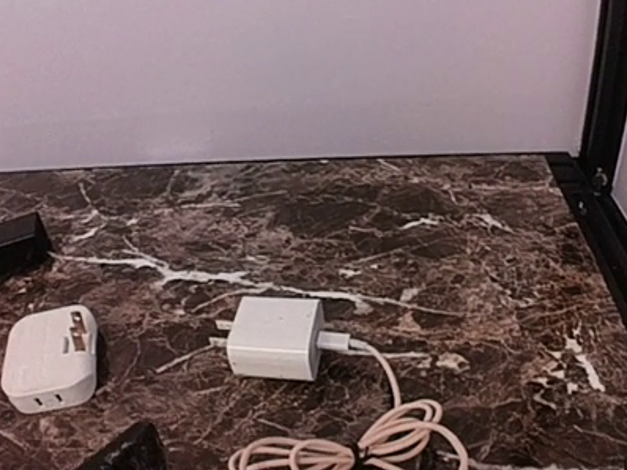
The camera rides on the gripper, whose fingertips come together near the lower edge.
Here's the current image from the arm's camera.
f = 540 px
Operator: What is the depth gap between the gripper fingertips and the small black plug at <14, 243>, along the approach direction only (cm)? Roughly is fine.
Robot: Still 21 cm.
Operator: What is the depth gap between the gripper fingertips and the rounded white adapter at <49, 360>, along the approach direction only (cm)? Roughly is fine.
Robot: Still 11 cm.
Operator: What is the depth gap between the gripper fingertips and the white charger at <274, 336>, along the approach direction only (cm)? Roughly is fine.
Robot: Still 13 cm.
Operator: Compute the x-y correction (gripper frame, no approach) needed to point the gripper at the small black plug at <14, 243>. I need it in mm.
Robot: Go 272 mm left and 88 mm down.
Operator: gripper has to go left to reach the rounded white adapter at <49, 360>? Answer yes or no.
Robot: Yes
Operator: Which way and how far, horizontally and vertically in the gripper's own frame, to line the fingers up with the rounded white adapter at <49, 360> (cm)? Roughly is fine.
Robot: You'd move 19 cm left and 10 cm down.
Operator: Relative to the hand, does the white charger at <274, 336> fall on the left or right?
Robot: From what I can see, left.
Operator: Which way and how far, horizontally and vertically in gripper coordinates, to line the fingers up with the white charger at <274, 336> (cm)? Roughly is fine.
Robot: You'd move 6 cm left and 9 cm down.
